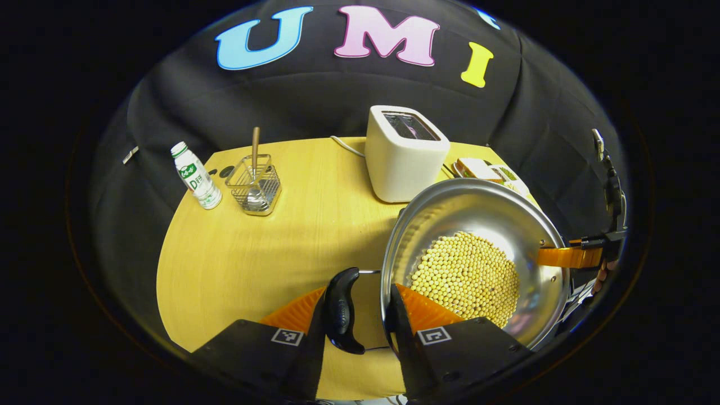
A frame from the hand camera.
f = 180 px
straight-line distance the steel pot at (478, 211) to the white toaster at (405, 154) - 14.7 centimetres
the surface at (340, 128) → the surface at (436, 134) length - 43.6 centimetres
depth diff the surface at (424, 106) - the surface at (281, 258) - 26.1 centimetres
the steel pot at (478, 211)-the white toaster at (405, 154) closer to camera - the steel pot
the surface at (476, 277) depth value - 17.4 centimetres
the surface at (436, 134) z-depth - 28.5 centimetres
